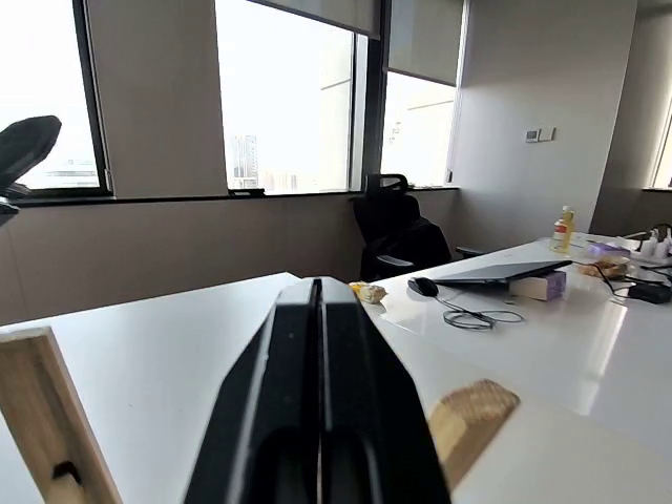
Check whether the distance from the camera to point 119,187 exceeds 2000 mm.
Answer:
No
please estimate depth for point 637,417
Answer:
Estimated at 43.8 cm.
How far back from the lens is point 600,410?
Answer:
I'd say 45.5 cm.
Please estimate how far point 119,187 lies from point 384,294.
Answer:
It's about 111.4 cm.
